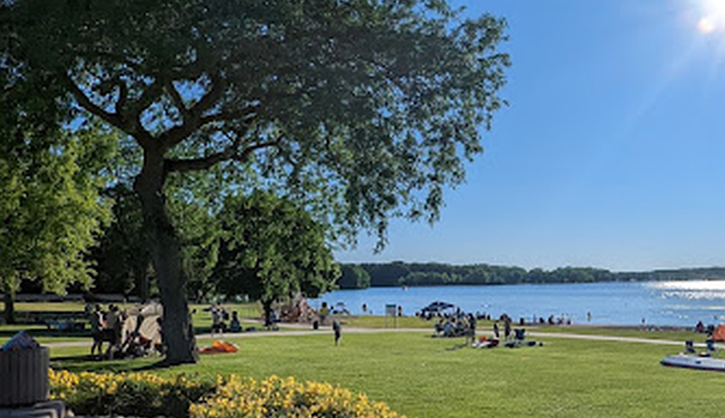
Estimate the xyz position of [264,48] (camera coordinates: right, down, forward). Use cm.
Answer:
(-202, -347, 1619)

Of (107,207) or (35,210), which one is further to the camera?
(107,207)

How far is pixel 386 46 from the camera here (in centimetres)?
1621

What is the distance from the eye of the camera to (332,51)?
53.7 ft

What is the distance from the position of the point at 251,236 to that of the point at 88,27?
352 inches

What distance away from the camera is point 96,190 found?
32.6 metres

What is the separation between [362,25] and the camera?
16456 millimetres

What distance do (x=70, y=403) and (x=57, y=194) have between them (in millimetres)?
22763

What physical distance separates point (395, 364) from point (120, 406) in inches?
403

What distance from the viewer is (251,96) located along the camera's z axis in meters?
17.1

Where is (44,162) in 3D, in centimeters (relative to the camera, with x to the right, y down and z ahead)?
(-774, -109, 1919)

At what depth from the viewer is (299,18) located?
15396 millimetres

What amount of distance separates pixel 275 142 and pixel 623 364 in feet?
39.7

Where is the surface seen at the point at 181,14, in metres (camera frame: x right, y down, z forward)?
(-3.46, -3.84, 15.08)

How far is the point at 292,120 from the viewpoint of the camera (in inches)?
633

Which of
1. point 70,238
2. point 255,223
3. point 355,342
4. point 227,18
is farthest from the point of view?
point 70,238

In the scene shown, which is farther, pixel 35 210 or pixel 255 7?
pixel 35 210

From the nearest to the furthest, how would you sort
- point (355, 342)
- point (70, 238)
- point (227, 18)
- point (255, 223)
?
point (227, 18) < point (255, 223) < point (355, 342) < point (70, 238)

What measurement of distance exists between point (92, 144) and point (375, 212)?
930cm

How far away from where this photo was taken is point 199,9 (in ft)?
49.6

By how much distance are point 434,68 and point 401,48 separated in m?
0.93

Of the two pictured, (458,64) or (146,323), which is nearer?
(458,64)

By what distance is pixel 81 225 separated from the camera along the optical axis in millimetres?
34988
